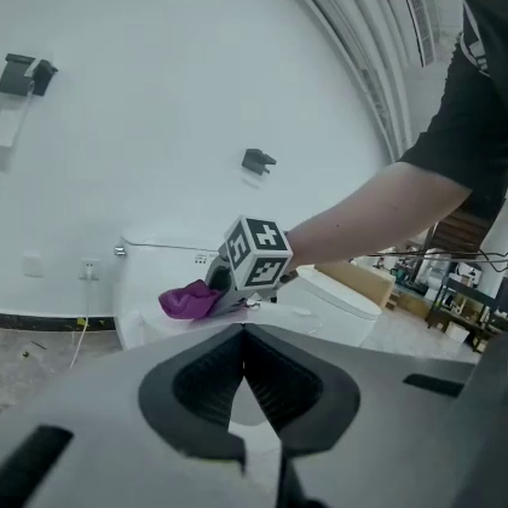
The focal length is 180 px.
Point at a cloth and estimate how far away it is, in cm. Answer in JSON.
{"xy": [190, 302], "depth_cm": 28.8}
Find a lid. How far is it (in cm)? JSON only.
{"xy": [317, 283], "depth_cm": 110.7}
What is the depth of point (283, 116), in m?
1.054
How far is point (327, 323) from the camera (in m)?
0.999
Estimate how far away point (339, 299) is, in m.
0.970
